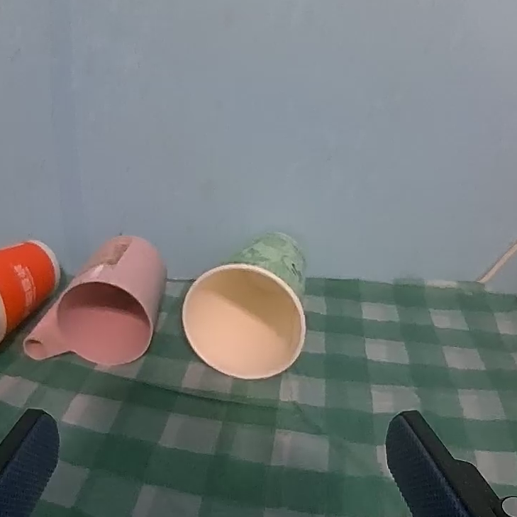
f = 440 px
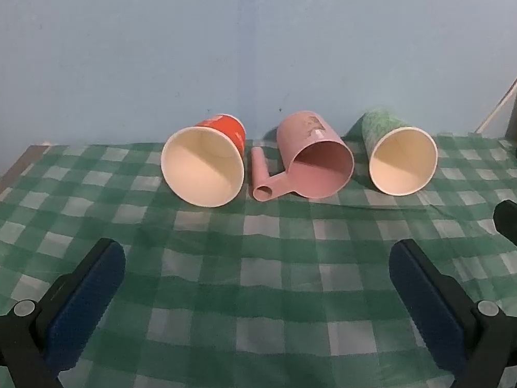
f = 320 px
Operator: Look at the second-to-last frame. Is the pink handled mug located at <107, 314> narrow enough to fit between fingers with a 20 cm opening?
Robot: yep
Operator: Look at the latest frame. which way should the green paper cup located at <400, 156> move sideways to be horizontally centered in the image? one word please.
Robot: left
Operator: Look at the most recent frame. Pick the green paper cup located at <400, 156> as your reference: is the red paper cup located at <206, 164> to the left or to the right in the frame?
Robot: left
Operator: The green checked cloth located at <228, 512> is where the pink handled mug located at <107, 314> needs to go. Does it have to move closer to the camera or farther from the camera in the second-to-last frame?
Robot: closer
